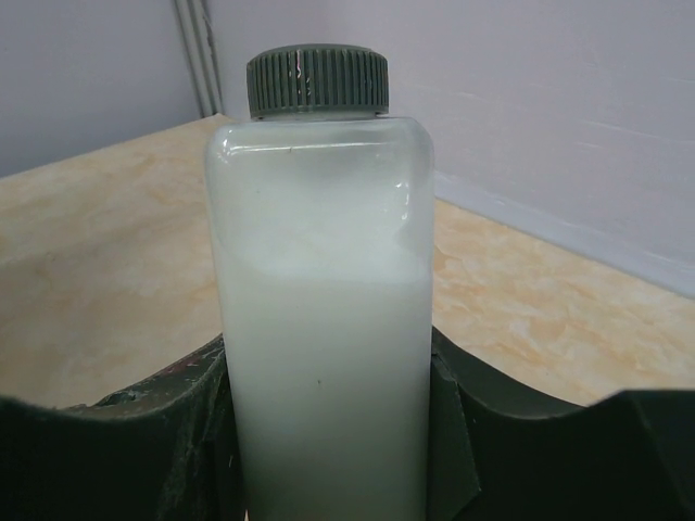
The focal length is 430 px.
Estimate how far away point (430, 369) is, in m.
0.107
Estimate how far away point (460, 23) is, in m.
0.358
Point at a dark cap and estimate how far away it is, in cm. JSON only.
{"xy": [295, 78], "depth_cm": 9.2}
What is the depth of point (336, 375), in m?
0.098
